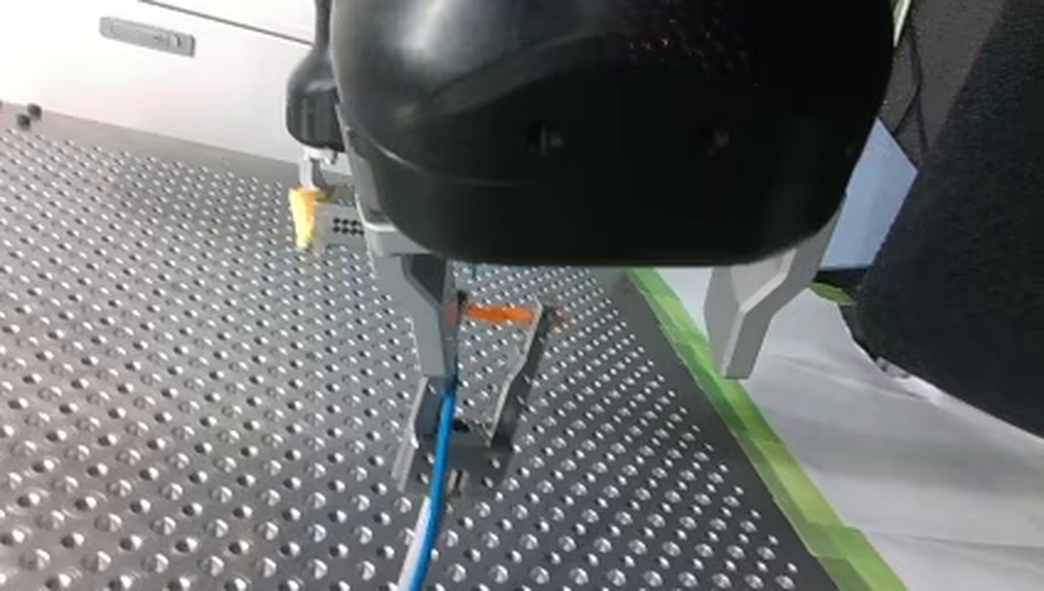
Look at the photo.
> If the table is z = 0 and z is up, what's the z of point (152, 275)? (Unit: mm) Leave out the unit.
0
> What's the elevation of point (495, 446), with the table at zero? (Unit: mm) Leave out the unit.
123
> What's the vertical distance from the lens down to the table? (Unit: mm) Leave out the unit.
245
